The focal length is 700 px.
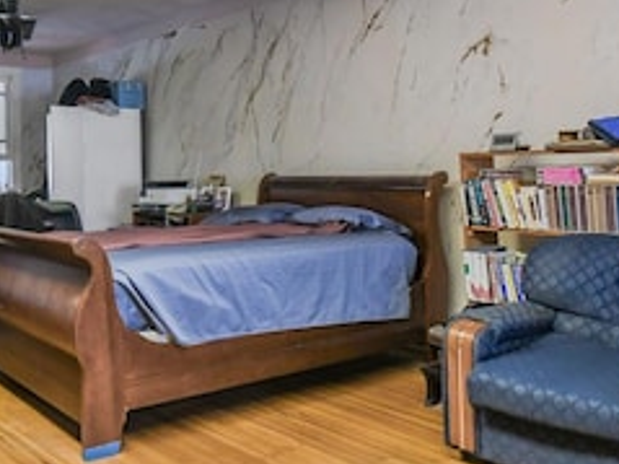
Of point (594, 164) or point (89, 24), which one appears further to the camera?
point (89, 24)

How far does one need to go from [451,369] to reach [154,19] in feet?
15.3

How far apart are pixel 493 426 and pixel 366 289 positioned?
47.9 inches

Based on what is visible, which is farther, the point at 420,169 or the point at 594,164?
the point at 420,169

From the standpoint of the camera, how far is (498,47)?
4160mm

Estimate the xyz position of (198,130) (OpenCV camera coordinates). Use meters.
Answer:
(-1.03, -0.93, 6.22)

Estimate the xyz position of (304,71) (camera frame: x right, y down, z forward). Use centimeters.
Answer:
(-7, -122, 523)

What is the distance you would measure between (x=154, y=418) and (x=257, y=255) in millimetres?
933

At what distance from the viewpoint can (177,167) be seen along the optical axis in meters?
6.54

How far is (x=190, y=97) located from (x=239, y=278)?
3329 millimetres

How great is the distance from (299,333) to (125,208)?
3601 mm

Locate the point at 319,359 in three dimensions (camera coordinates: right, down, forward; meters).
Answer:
(0.02, 0.65, 3.85)

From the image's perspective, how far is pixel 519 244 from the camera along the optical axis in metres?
4.17

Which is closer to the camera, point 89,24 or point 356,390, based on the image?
point 356,390

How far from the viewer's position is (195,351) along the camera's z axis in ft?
10.8

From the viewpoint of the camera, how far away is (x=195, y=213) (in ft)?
18.7

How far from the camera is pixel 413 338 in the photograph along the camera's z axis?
444cm

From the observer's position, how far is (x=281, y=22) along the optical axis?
5.37 metres

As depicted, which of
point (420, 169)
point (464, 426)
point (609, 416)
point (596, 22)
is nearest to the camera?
point (609, 416)

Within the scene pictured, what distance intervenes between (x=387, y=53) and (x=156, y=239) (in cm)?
200

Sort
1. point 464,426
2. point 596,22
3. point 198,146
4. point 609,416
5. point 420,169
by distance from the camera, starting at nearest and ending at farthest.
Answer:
point 609,416
point 464,426
point 596,22
point 420,169
point 198,146

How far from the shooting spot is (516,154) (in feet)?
12.8

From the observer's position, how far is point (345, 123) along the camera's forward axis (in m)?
4.99
